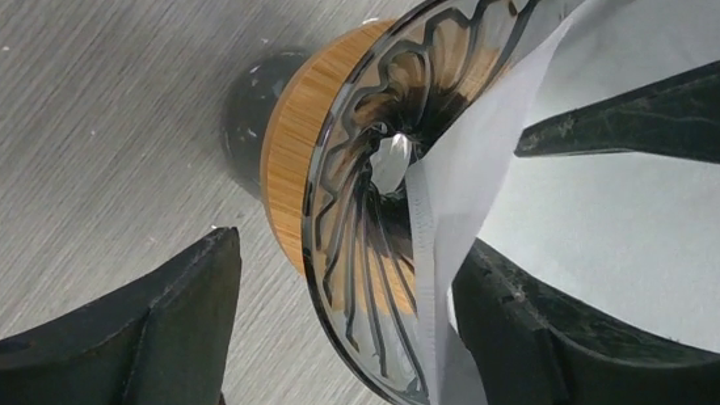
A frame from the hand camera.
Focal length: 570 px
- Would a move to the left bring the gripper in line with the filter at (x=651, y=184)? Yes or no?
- No
